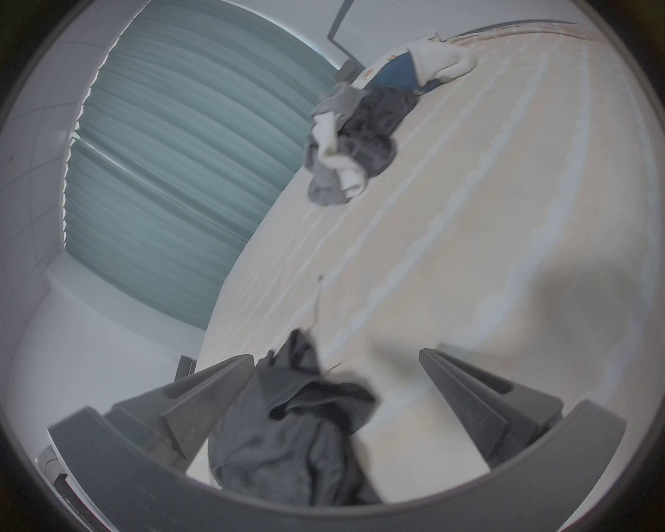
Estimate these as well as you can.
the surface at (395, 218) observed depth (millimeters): 181
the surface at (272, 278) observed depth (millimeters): 399
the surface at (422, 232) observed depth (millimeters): 147
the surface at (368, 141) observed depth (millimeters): 245
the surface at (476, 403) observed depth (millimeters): 42
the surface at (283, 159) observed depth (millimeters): 1315
